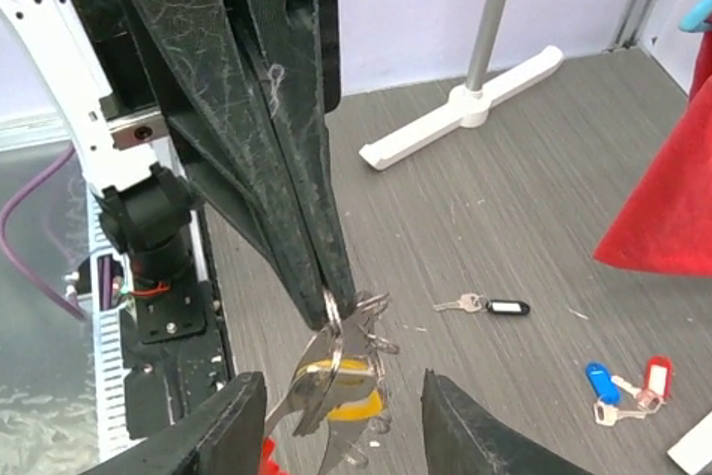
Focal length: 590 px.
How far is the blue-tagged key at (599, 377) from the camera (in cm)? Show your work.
Real span ~ 4.8 cm
Opposite edges: (592, 362), (613, 405)
Span in the image = sqrt((613 - 592)**2 + (405 - 362)**2) = 48 px
Distance from the camera = focal length * real span / span in the image = 590 * 4.8 / 48 = 59.0 cm
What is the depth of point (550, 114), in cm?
82.0
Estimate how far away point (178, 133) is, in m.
0.180
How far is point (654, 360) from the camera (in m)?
0.604
